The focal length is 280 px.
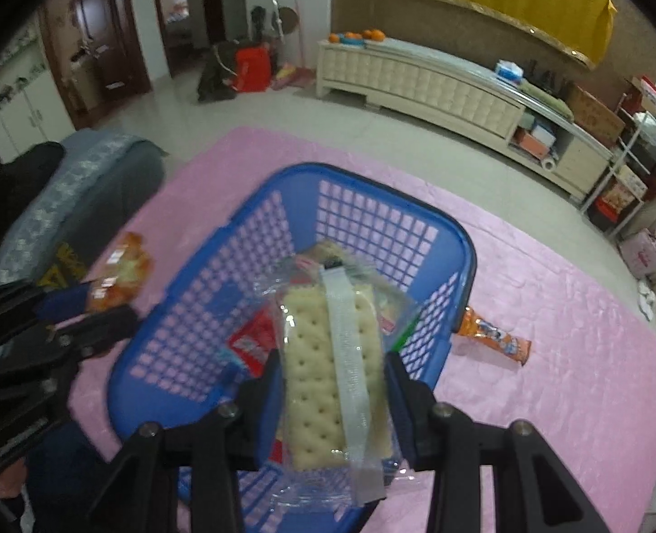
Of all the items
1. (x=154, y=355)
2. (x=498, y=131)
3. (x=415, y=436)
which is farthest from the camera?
(x=498, y=131)

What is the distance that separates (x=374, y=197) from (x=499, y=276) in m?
0.226

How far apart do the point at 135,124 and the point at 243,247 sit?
213.0cm

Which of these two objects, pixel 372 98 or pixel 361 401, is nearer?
pixel 361 401

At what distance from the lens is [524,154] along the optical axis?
1.133 meters

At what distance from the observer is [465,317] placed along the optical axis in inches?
10.55

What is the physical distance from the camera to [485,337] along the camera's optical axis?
9.95 inches

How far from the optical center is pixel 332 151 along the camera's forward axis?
449mm

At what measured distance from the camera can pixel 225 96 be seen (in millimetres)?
1481

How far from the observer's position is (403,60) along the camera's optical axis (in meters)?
1.070

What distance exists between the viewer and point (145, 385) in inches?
6.10

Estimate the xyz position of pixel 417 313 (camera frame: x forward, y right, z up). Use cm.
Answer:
(22.5, 7.6, -3.9)

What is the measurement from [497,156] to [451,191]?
53.8cm

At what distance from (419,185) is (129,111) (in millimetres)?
2603

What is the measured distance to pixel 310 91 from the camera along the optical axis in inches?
59.83

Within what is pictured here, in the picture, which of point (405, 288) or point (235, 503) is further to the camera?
point (405, 288)

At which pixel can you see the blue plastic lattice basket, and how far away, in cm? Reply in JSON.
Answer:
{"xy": [379, 219], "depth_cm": 23.6}

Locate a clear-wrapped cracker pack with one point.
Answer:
(329, 364)

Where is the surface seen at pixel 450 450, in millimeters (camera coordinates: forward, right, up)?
(54, 31, -47)
